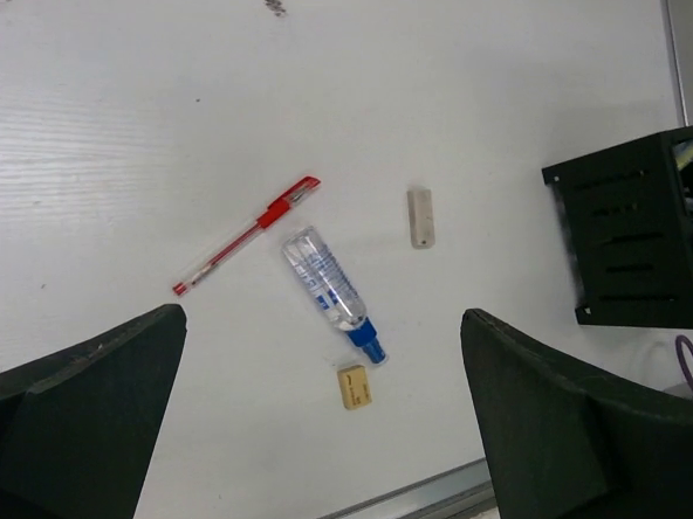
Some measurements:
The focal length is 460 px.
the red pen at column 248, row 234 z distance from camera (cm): 35.9
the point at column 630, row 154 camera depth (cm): 44.0
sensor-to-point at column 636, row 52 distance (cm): 64.0
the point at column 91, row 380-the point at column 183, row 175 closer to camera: point at column 91, row 380
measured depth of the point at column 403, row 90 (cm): 44.9
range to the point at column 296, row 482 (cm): 36.5
